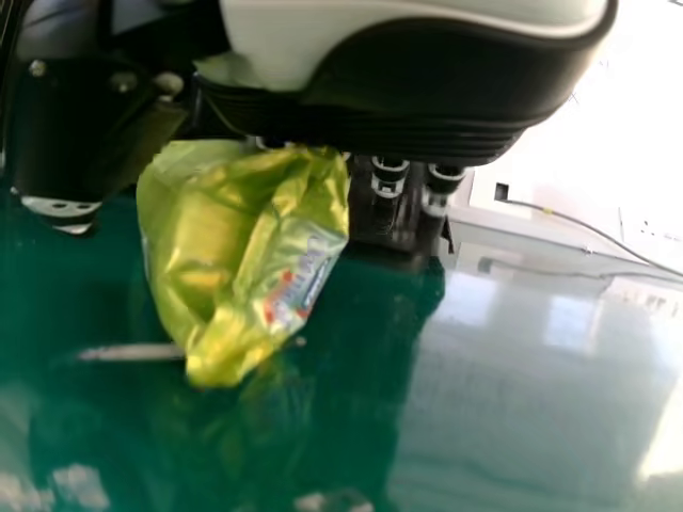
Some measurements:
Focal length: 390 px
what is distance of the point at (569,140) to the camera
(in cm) 64.6 centimetres
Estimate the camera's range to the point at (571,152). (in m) 0.646 metres
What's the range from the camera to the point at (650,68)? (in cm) 57.0 centimetres
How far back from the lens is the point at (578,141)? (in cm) 63.9 centimetres
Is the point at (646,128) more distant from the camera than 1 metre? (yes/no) No
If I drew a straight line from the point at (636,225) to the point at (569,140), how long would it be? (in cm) 20.1 centimetres
